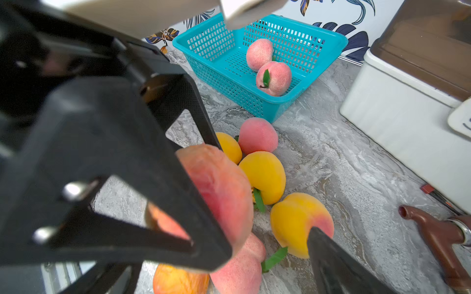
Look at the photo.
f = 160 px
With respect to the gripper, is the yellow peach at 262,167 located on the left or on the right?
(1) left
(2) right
2
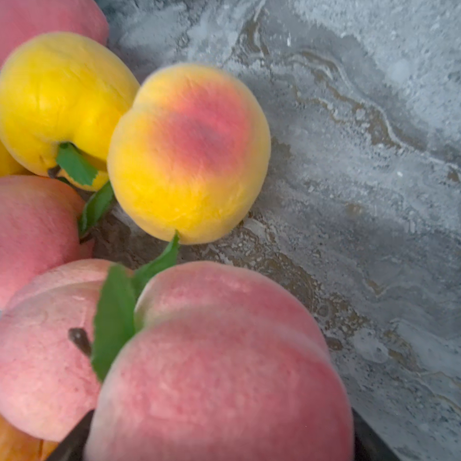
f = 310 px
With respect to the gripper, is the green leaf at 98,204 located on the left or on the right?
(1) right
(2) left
2
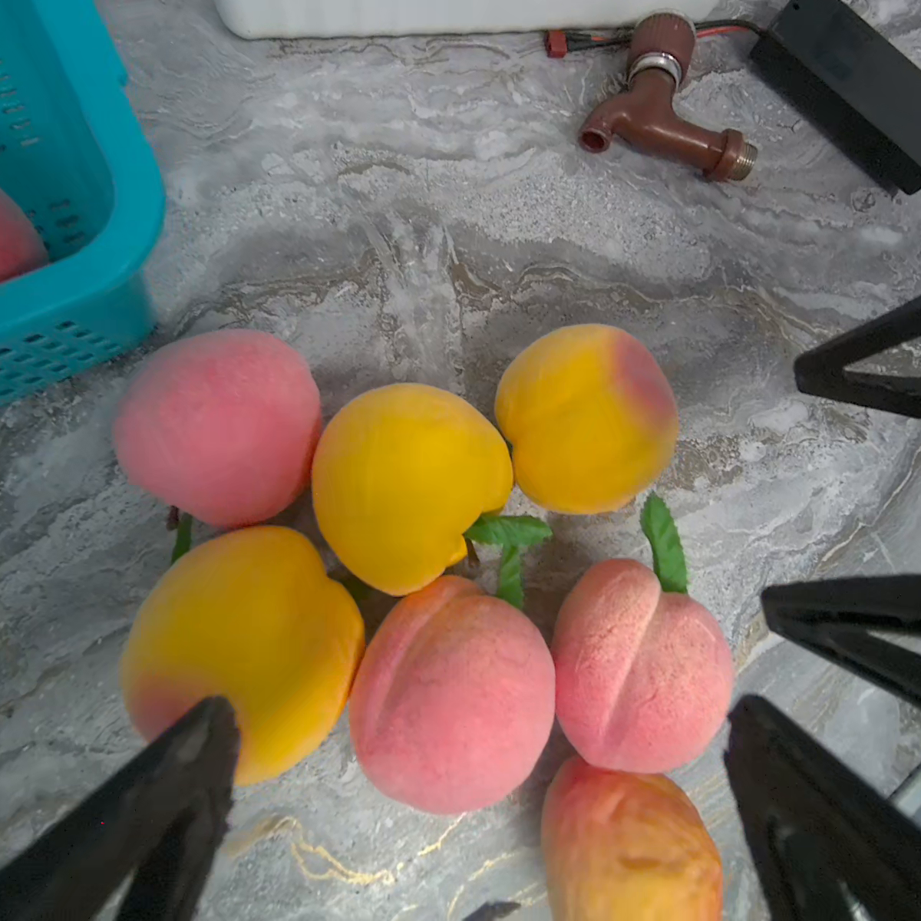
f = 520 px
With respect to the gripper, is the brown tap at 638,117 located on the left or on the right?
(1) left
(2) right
2
